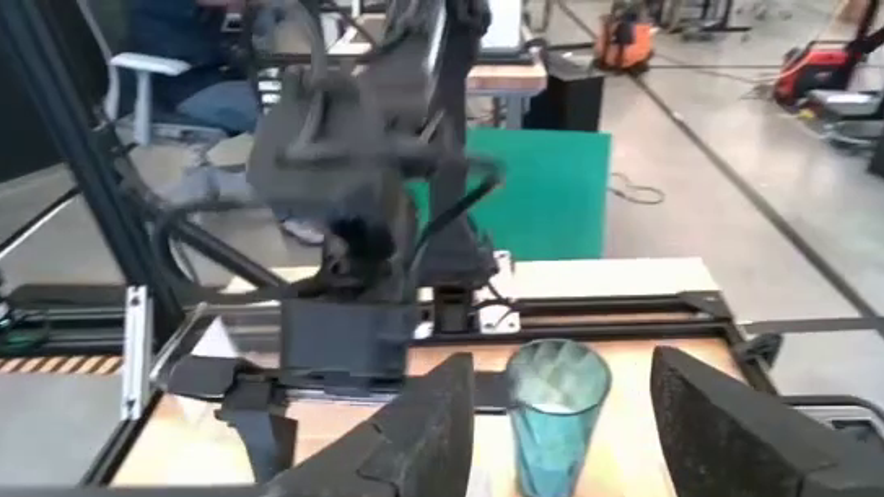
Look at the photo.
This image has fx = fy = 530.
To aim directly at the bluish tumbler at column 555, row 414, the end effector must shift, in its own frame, down.
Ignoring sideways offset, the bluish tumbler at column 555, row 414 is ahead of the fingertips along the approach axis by 27 cm.
